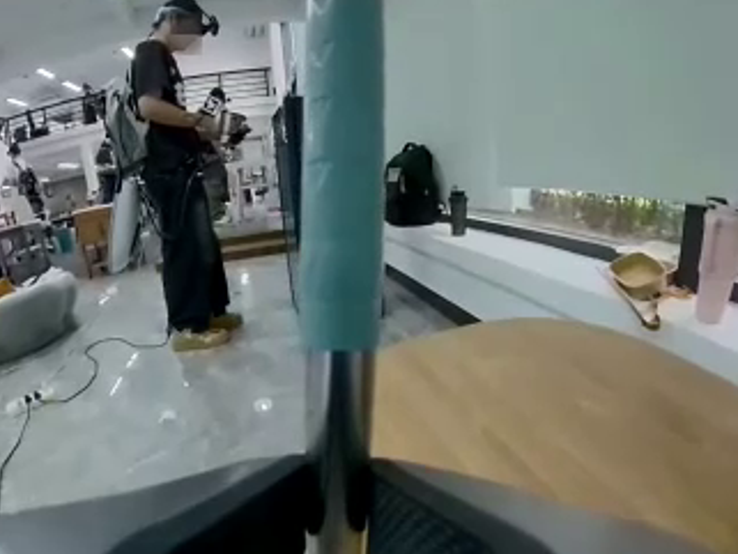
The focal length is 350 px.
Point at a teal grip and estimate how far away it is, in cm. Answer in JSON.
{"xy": [341, 240], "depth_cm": 8.2}
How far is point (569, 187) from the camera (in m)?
1.010
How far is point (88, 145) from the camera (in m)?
4.081
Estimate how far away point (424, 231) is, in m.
1.810
